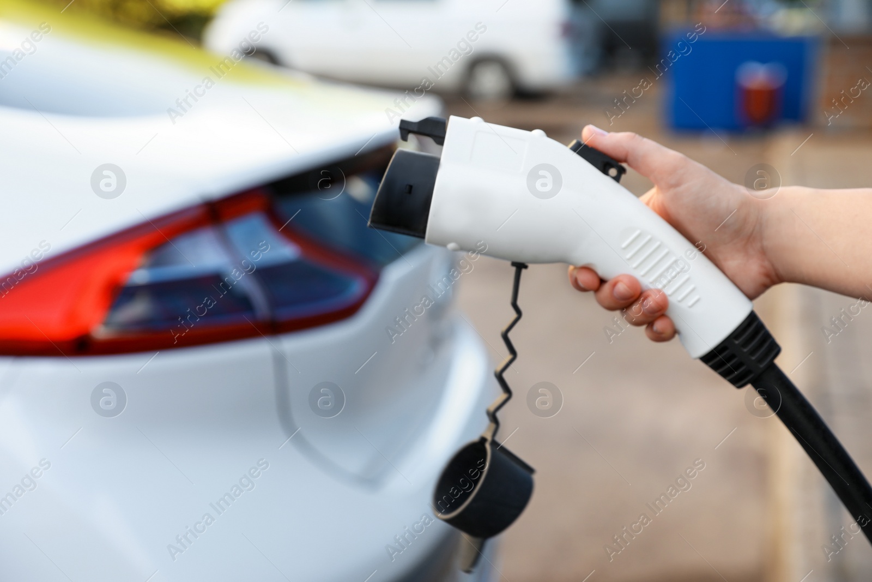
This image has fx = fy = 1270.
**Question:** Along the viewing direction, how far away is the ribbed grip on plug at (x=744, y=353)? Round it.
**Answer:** Roughly 33 inches.

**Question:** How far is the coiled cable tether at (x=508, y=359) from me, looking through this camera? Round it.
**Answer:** Roughly 33 inches.

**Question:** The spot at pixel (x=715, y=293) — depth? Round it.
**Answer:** Roughly 33 inches.

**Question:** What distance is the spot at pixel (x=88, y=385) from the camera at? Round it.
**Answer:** Roughly 37 inches.

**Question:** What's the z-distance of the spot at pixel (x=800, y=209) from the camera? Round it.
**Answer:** Roughly 38 inches.

